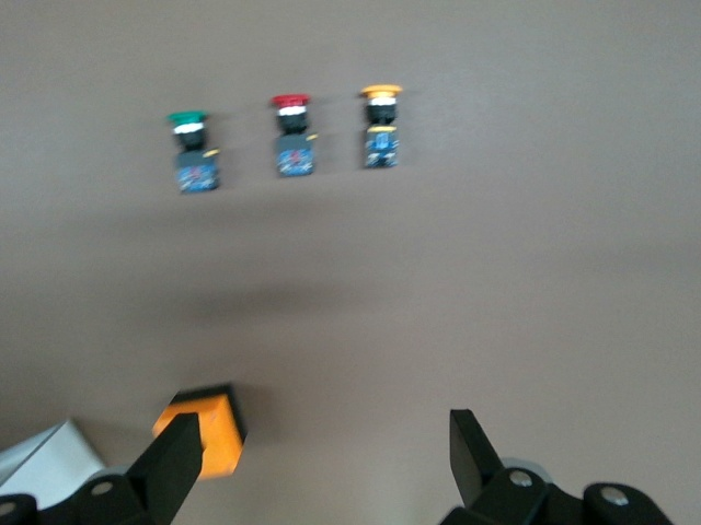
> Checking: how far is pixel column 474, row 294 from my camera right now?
Roughly 19.5 inches.
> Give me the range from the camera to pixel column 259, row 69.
Roughly 16.9 inches.
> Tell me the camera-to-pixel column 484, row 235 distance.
Roughly 18.8 inches.
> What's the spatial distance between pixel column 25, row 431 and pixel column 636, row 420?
Roughly 30.7 inches.
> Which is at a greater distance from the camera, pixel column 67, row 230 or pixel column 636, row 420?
Pixel column 636, row 420.
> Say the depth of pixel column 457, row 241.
Roughly 18.9 inches.
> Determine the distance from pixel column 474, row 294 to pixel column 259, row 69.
Roughly 13.4 inches.
